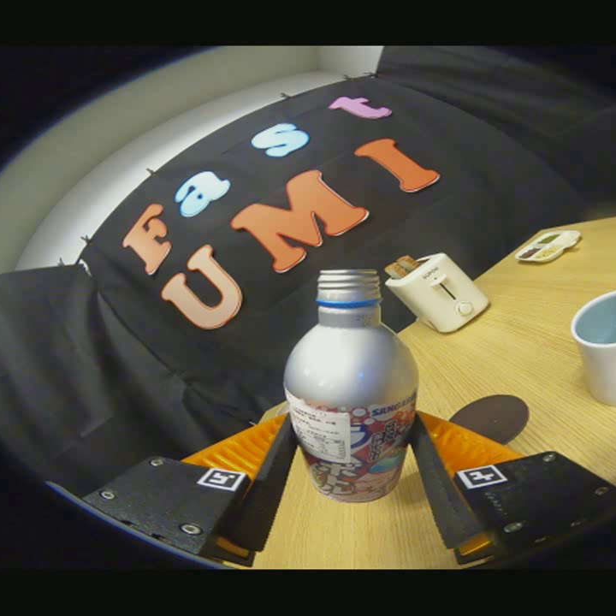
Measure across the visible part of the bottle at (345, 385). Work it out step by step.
True size ≈ 5.7 cm
Edge pixels: (284, 385), (417, 385)
Size in pixels = 417 − 284 = 133 px
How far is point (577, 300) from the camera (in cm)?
29.0
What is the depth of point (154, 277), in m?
0.92
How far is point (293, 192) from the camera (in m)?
0.79
